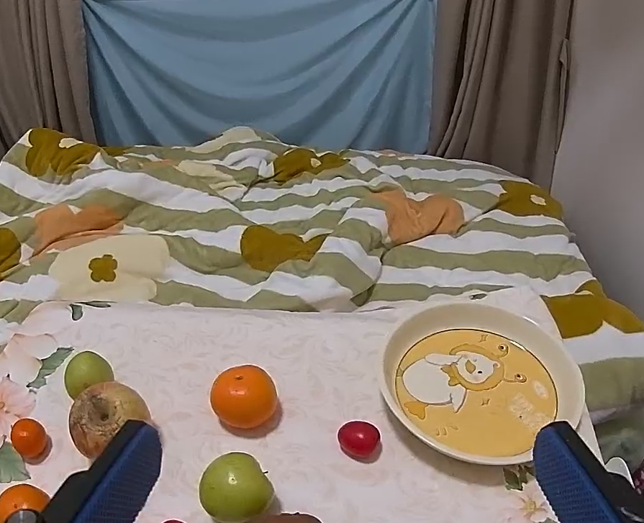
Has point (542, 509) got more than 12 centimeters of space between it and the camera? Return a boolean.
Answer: true
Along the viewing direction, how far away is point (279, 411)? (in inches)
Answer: Roughly 15.2 inches.
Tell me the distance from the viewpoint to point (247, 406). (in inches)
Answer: It's about 13.7 inches away.
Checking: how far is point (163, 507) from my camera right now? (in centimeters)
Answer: 29.8 centimeters or so.
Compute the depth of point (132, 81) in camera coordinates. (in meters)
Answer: The depth is 1.520 meters.
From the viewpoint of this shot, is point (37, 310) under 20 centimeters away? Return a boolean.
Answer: false
